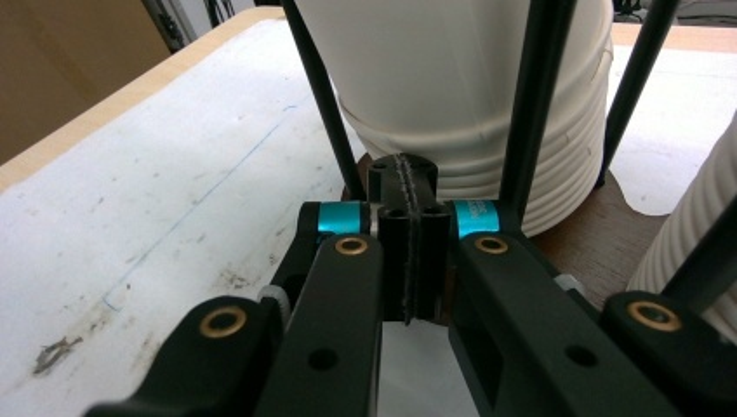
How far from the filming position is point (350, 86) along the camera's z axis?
0.098 meters

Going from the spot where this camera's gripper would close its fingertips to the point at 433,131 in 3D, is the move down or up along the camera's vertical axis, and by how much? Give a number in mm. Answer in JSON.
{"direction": "up", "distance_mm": 26}

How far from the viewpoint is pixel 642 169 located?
0.157 metres

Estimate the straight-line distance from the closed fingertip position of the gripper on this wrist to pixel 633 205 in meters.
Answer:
0.100

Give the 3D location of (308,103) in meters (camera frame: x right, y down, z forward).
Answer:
(-0.038, -0.066, 0.238)

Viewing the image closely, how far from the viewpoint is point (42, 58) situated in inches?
47.99

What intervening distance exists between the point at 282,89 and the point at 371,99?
0.176 meters

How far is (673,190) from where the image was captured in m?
0.147

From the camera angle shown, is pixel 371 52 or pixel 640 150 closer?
pixel 371 52

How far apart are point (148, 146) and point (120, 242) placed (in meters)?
0.080

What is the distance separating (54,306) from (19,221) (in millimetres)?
80

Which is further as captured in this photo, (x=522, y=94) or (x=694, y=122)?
(x=694, y=122)

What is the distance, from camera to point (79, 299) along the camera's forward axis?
0.528ft

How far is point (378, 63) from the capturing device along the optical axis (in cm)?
9.4

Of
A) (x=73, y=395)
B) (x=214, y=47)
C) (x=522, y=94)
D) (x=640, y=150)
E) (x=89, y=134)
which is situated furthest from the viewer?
(x=214, y=47)

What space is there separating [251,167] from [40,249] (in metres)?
0.111

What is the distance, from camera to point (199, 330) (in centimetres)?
5.6

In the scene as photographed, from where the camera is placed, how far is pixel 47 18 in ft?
3.963

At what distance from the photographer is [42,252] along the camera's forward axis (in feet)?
0.608

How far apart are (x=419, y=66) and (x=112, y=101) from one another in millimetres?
304

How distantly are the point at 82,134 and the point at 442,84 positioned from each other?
28.5 cm

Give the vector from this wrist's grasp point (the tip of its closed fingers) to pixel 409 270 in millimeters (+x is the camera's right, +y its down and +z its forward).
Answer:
(1, 8, -25)

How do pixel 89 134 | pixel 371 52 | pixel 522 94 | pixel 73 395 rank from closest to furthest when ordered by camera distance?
pixel 522 94 → pixel 371 52 → pixel 73 395 → pixel 89 134

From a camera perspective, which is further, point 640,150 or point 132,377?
point 640,150

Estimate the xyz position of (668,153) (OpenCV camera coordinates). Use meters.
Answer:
(0.128, -0.023, 0.160)

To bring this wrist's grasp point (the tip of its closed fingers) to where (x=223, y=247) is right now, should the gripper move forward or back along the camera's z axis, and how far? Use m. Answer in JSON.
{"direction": "forward", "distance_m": 0.054}

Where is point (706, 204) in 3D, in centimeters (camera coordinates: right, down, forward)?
(6.2, -0.1, 6.9)
